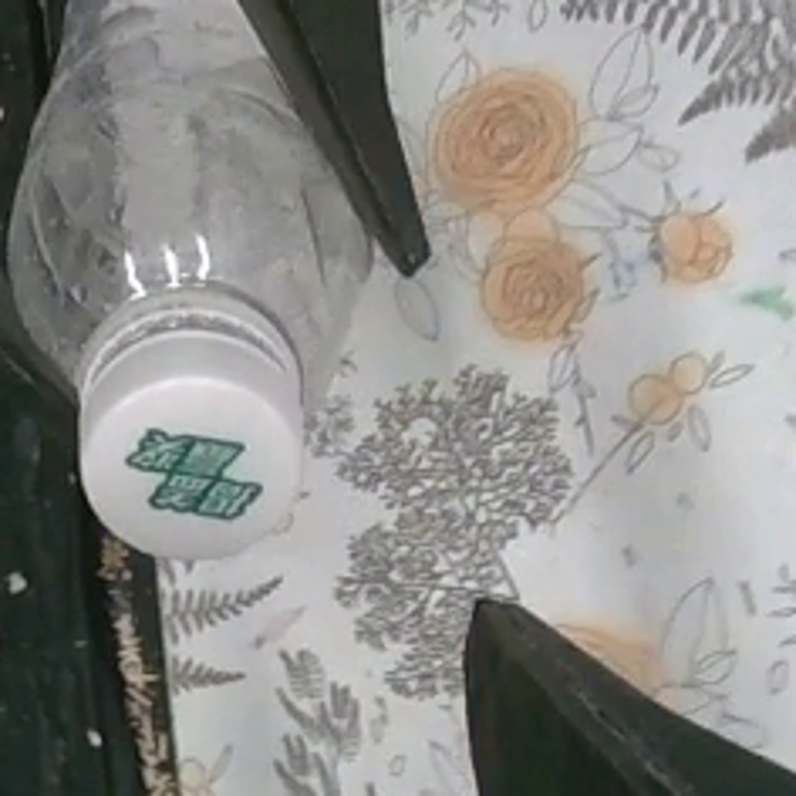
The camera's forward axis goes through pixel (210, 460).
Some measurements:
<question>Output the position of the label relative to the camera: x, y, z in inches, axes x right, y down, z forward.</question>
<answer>(-0.1, 0.0, 6.8)</answer>
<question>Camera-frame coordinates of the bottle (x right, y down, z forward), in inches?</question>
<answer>(-0.1, -1.2, 7.7)</answer>
